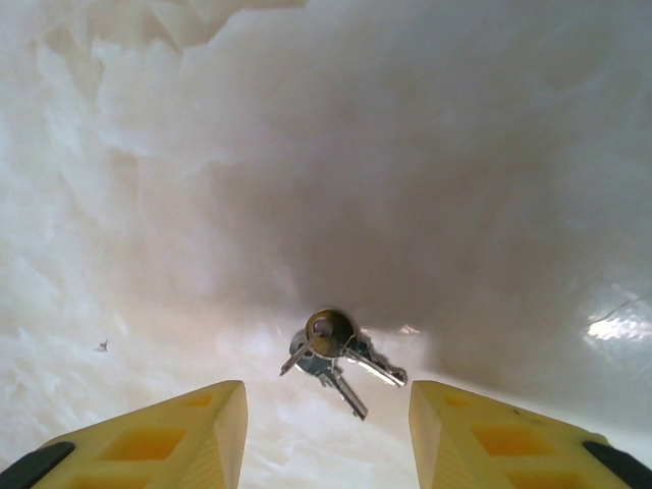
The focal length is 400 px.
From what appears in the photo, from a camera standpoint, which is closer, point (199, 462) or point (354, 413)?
point (199, 462)

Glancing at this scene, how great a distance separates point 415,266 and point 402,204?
0.60 inches

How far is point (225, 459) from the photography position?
0.253 ft

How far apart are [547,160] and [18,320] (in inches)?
7.62

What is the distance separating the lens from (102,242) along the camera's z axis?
130 millimetres

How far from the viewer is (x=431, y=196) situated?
3.50 inches

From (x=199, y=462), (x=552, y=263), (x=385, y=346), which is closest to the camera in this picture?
(x=199, y=462)

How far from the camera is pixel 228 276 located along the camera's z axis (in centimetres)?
11.6

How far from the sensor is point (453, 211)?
88 mm

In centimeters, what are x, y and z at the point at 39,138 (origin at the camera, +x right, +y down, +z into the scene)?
(-9.1, -3.5, 12.6)

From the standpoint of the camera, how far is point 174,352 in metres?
0.134

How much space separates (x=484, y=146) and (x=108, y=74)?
10.0cm

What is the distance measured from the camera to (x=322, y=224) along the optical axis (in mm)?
101

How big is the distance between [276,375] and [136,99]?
0.088m

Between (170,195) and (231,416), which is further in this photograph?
(170,195)

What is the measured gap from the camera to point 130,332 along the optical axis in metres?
0.139

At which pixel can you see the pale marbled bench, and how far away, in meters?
[458, 153], 0.084 meters

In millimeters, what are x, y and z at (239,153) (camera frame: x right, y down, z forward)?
(-22, -24, 102)
